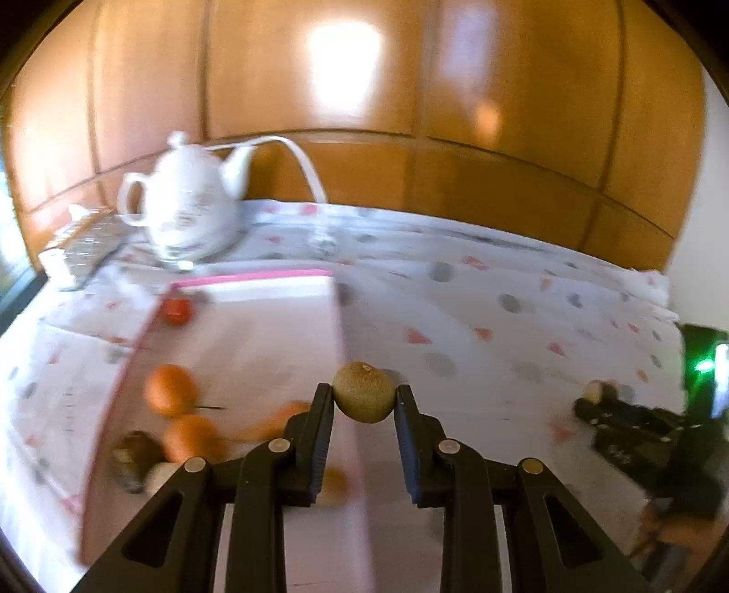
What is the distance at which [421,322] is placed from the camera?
11.06 inches

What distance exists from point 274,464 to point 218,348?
0.644 feet

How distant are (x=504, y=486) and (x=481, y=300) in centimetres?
29.0

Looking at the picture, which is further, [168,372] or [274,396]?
[274,396]

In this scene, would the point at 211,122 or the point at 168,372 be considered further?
the point at 211,122

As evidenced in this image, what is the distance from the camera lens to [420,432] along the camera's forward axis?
8.7cm

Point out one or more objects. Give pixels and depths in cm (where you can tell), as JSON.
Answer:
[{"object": "white teapot", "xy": [189, 205], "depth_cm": 29.4}, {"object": "silver box", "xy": [87, 242]}, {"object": "brown-green kiwi", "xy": [363, 391], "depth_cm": 11.0}, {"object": "dark fruit", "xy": [132, 459]}, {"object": "small red fruit", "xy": [177, 311], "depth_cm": 23.8}]

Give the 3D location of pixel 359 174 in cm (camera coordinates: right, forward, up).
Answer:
(-0.4, 42.2, 23.9)

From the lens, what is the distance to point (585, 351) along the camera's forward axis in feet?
0.885

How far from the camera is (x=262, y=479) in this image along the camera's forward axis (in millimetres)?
62

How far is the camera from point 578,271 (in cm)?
40.1

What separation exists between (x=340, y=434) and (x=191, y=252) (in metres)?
0.321

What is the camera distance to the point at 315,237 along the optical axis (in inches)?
14.11

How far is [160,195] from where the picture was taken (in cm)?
27.6

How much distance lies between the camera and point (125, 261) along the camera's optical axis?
0.360 metres

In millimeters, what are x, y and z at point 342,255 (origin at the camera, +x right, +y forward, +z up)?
(-26, 375, 85)

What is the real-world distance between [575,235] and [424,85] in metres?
0.407
